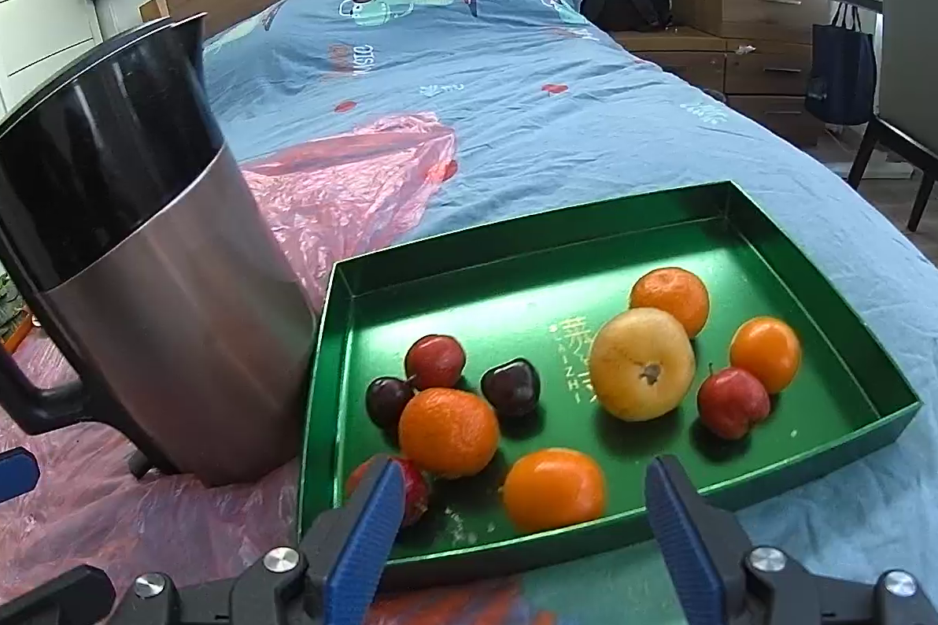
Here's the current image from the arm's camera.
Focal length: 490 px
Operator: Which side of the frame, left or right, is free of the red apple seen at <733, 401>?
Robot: left
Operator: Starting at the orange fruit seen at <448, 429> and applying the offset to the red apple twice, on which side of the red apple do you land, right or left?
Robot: right
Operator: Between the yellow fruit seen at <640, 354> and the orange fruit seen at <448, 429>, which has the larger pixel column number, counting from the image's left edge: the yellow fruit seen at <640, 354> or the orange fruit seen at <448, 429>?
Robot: the yellow fruit
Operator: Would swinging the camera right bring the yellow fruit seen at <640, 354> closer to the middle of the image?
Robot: yes
